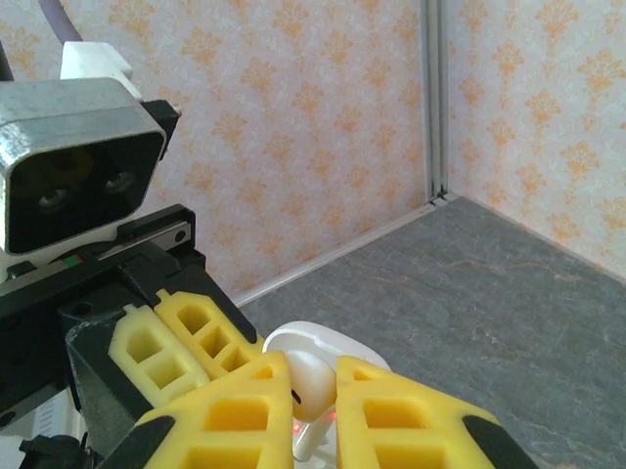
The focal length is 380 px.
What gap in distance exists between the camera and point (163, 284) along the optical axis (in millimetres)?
138

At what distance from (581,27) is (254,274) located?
65.3cm

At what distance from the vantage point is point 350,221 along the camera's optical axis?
829mm

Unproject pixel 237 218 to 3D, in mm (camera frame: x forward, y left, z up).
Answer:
(705, 147, 24)

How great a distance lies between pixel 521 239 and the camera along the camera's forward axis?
0.68m

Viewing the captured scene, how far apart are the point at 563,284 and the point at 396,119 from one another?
0.41 m

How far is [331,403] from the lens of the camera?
0.325 feet

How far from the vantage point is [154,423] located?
0.06m

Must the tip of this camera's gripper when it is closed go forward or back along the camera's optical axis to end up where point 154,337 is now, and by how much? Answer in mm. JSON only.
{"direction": "forward", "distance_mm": 31}

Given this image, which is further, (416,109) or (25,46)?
(416,109)

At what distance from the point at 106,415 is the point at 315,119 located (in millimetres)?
622

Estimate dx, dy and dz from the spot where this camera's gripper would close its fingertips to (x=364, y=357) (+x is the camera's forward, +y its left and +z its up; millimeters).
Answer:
(26, -14, -4)

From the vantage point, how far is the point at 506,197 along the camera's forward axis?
0.72 m

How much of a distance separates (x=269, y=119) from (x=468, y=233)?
1.373 ft

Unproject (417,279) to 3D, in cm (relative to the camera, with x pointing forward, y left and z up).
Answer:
(65.2, -17.1, -8.3)

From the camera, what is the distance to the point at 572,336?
51.1 centimetres

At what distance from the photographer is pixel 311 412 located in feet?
0.33

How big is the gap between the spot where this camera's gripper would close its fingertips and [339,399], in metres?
0.02

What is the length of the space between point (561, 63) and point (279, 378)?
62.6 cm

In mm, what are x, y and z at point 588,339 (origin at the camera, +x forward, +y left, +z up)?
(504, -361, -144)

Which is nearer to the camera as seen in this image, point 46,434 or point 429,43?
point 46,434

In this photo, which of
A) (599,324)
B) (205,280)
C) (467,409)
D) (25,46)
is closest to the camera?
(467,409)

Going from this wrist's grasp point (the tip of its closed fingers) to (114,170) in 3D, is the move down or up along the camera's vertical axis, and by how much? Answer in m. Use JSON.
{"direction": "up", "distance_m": 0.052}

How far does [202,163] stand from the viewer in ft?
2.06

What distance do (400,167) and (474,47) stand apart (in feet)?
0.87

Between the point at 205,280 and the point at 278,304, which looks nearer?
the point at 205,280

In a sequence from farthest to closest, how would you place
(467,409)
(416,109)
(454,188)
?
(454,188), (416,109), (467,409)
